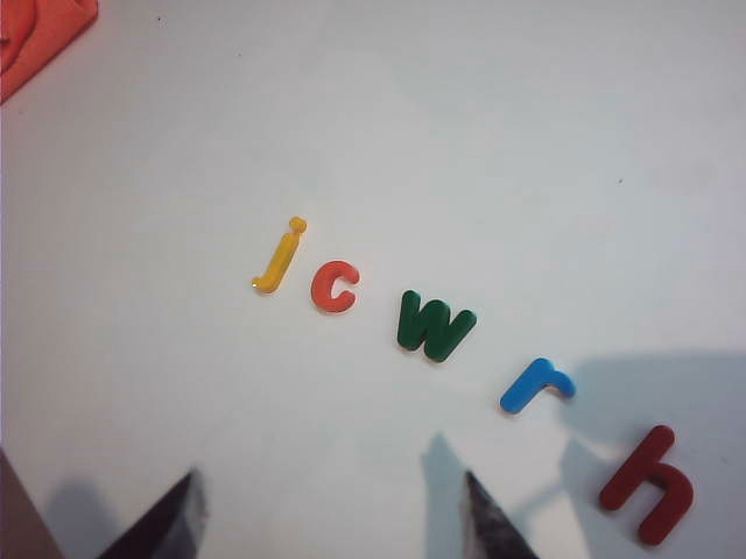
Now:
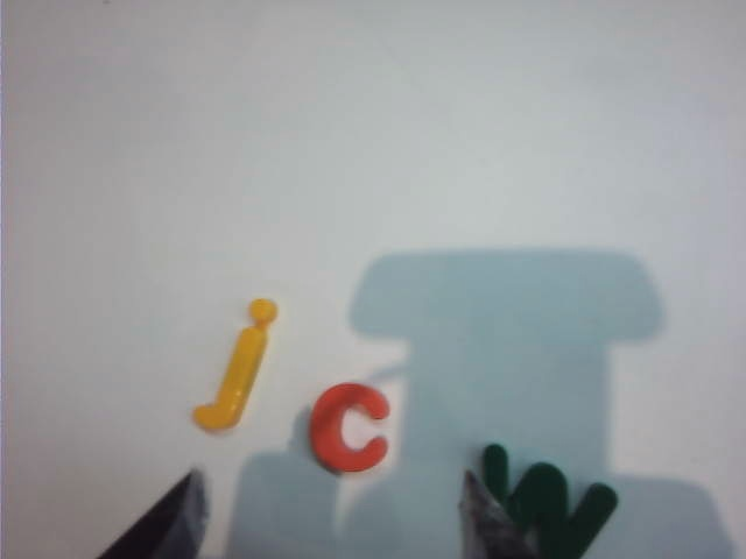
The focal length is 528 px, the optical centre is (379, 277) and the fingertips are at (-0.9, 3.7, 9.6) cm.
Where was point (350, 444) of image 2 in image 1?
[332, 296]
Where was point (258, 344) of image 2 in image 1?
[292, 242]
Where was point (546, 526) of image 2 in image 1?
[429, 335]
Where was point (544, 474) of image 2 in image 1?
[434, 305]
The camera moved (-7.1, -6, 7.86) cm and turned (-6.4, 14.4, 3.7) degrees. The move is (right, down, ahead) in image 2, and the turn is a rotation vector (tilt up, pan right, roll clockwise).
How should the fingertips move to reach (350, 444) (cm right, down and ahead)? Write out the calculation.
Match in image 1: (332, 296)
Lens distortion: small
Corrected for the turn = (332, 296) rotated by (6.4, -14.4, -3.7) degrees = (191, 244)
Shift in y = 244 − 444 = -200 px
Pixels from centre = 244 − 277 = -33 px
Depth = (focal length × move down − pixels from centre × move ahead) ÷ shift = (528 × (-6) − (-33) × 7.86) ÷ (-200) = (-3168 − (-259.38)) ÷ (-200) = -2908.62 ÷ (-200) = 14.5 cm
Right of the camera = (x − centre x) × depth ÷ focal length = (350 − 379) × 14.5 ÷ 528 = -0.8 cm
Down from the camera = (y − centre y) × depth ÷ focal length = (444 − 277) × 14.5 ÷ 528 = 4.6 cm
Offset = (right, down, depth) − fingertips = (-0.8, 4.6, 14.5) − (-0.9, 3.7, 9.6) = (0.1, 0.9, 4.9) cm
Is that point where the fingertips would close? no
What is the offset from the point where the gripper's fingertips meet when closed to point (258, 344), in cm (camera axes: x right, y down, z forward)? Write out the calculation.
Match in image 1: (292, 242)
Lens distortion: small
Corrected for the turn = (292, 242) rotated by (6.4, -14.4, -3.7) degrees = (140, 187)
Shift in y = 187 − 344 = -157 px
Pixels from centre = 187 − 277 = -90 px
Depth = (focal length × move down − pixels from centre × move ahead) ÷ shift = (528 × (-6) − (-90) × 7.86) ÷ (-157) = (-3168 − (-707.4)) ÷ (-157) = -2460.6 ÷ (-157) = 15.7 cm
Right of the camera = (x − centre x) × depth ÷ focal length = (258 − 379) × 15.7 ÷ 528 = -3.6 cm
Down from the camera = (y − centre y) × depth ÷ focal length = (344 − 277) × 15.7 ÷ 528 = 2.0 cm
Offset = (right, down, depth) − fingertips = (-3.6, 2.0, 15.7) − (-0.9, 3.7, 9.6) = (-2.7, -1.7, 6.1) cm
Is that point where the fingertips would close? no
